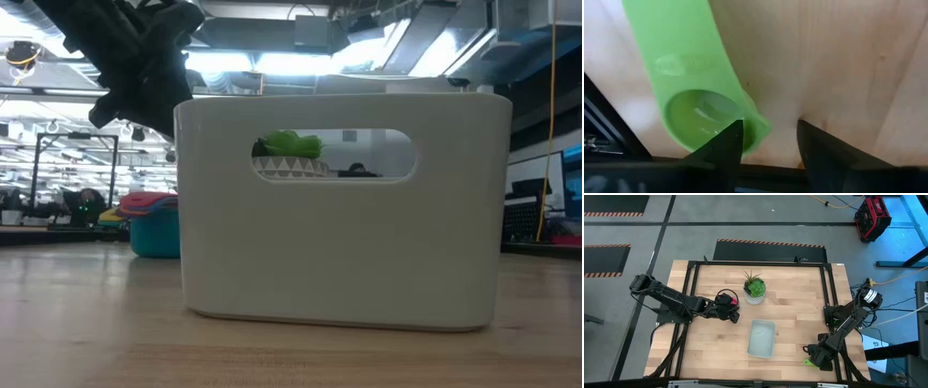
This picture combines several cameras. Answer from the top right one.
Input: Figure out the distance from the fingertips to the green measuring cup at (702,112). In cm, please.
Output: About 4.4cm.
